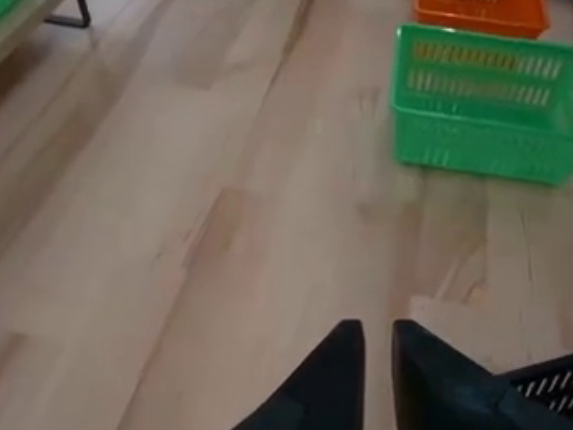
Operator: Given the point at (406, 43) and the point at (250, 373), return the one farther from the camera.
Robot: the point at (406, 43)
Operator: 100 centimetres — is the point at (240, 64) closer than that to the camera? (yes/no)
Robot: yes
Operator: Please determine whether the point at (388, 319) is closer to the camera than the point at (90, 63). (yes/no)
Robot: yes
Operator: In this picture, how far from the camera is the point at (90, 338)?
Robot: 32.0 centimetres
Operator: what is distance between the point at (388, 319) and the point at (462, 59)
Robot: 23.8 centimetres
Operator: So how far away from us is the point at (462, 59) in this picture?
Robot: 44.4 centimetres
